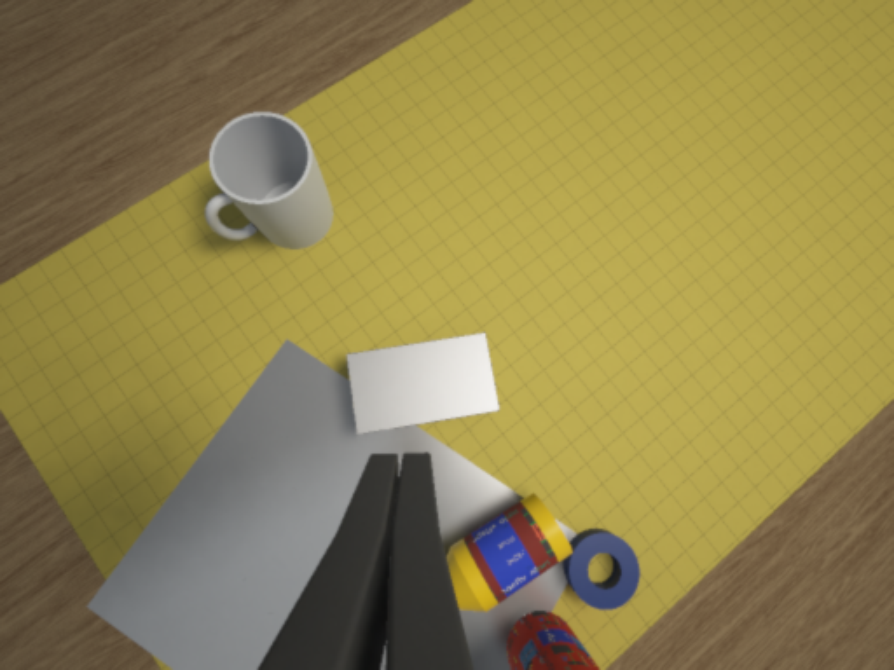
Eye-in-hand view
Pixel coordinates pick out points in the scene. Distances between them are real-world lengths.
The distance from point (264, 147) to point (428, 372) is 263 mm.
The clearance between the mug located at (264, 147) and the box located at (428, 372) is 128 mm.
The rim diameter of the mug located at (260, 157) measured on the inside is 78 mm.
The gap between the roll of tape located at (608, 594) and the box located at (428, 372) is 144 mm.
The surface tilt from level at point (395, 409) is 0°.
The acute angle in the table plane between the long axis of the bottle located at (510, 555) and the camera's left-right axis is 31°.
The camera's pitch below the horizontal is 79°.
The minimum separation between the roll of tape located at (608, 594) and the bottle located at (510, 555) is 10 mm.
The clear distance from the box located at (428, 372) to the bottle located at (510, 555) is 82 mm.
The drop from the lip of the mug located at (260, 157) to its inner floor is 107 mm.
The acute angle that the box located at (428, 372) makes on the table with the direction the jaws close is 8°.
